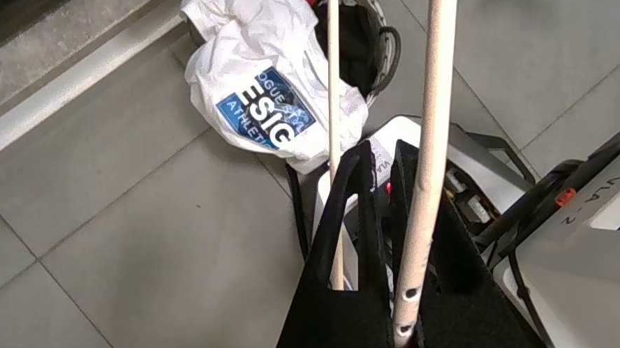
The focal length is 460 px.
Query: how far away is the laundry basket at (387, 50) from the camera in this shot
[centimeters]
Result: 93 cm
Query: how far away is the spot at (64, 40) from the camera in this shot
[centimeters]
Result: 96 cm
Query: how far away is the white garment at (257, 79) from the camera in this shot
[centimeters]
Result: 87 cm
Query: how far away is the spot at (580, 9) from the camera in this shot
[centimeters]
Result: 133 cm
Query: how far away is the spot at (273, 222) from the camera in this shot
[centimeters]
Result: 127 cm
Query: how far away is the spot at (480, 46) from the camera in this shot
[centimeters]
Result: 130 cm
